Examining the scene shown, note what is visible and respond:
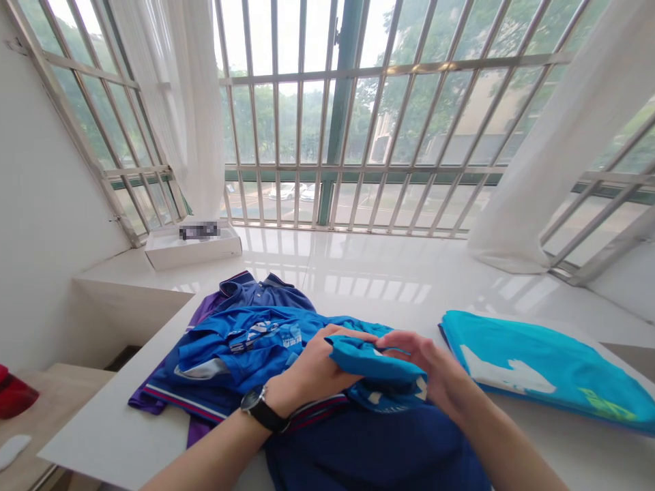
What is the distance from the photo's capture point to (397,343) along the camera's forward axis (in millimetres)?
331

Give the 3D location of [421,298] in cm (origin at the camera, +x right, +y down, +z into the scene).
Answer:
(56.3, 43.2, 145.8)

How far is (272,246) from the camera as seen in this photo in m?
1.314

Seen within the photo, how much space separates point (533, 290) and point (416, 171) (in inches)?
31.34

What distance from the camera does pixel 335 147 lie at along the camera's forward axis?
3.255 ft

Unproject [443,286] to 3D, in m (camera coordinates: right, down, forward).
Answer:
(0.647, 0.310, 1.382)

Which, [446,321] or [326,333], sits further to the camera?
[446,321]

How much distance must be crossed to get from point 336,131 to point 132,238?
45.80 inches

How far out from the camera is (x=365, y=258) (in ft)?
4.464

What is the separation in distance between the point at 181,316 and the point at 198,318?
0.202ft

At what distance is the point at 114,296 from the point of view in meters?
0.864

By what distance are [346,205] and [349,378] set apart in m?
0.993

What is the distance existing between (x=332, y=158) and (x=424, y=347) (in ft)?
3.363

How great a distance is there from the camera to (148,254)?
67.6cm

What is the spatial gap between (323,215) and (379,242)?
37.1cm

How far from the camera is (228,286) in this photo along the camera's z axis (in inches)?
19.99

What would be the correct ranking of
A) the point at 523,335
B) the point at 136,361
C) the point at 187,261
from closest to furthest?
1. the point at 136,361
2. the point at 523,335
3. the point at 187,261

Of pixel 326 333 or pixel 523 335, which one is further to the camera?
pixel 523 335

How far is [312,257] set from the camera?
4.543ft

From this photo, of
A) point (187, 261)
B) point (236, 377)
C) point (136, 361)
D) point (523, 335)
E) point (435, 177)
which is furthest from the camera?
point (435, 177)

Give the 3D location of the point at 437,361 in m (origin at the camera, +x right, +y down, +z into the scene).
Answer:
(0.127, 0.184, 0.285)

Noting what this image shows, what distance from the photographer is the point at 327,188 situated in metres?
1.108

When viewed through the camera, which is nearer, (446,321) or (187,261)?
(446,321)
